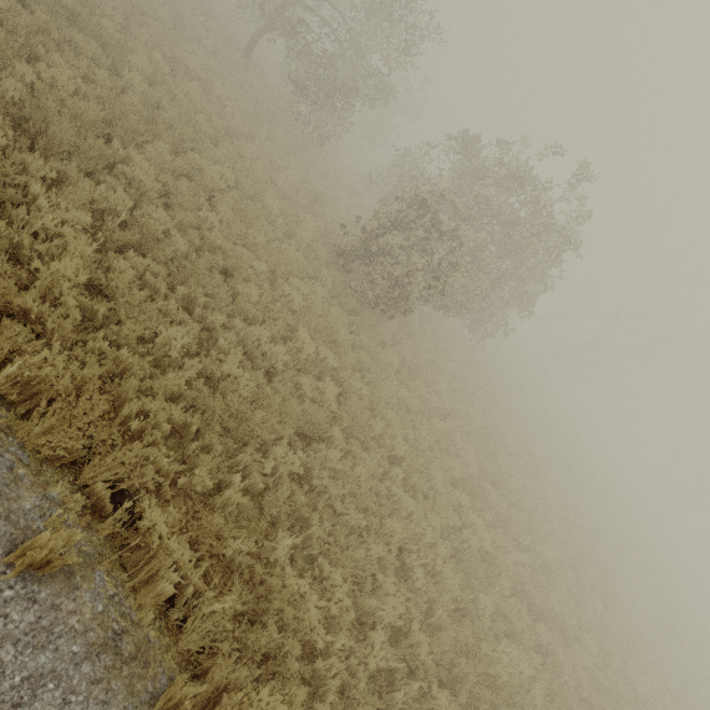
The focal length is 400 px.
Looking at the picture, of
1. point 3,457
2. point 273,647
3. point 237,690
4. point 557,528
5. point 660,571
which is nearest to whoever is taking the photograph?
point 3,457

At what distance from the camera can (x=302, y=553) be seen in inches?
218

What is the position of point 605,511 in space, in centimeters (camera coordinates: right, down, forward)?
(1384, 862, 2262)

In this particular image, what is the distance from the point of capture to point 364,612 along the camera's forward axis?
5.45 metres

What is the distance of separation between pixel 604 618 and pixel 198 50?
77.5 feet

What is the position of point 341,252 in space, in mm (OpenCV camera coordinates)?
(-445, -3392, 13080)

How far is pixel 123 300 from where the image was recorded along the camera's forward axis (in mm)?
5320

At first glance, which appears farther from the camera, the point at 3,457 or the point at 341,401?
the point at 341,401

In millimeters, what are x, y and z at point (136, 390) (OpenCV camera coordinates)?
(-2836, 455, 5060)

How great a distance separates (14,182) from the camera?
16.2 ft

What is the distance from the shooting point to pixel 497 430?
15.0 metres

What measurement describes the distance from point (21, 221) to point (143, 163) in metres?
2.91

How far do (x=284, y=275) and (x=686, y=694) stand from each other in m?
19.1

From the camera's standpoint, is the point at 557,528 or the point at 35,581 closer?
the point at 35,581

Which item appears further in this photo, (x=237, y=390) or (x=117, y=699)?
(x=237, y=390)

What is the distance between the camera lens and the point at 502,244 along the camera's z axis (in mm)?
14487

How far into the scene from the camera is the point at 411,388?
37.8 ft

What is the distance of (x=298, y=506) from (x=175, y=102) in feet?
36.5

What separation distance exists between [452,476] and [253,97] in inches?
647

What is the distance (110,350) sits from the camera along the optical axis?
4820 millimetres

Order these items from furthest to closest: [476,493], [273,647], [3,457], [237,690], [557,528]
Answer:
[557,528]
[476,493]
[273,647]
[237,690]
[3,457]

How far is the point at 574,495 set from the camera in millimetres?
19783
